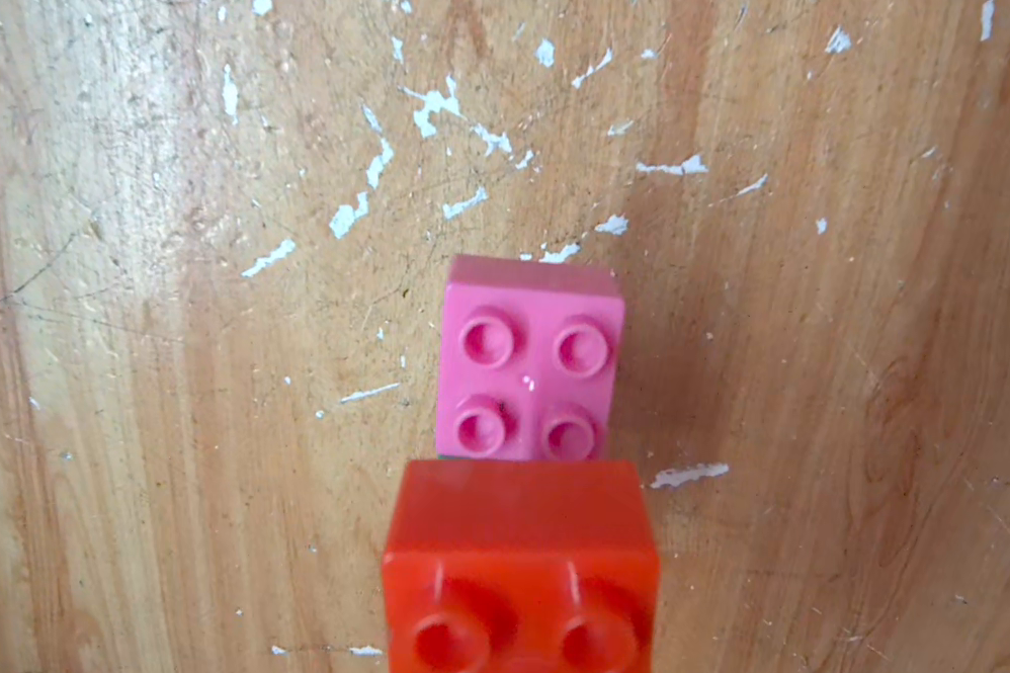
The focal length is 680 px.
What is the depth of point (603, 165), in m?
0.207
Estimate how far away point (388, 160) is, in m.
0.203
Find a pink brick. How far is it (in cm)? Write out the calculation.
Pixel: (531, 322)
Edges: (442, 354), (615, 369)
Apparent size = √((615 - 442)² + (369 - 354)²) = 174 px
Actual size ≈ 3.1 cm
Distance = focal length · actual size / apparent size = 680 · 3.1 / 174 = 12.1 cm
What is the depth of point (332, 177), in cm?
20.4
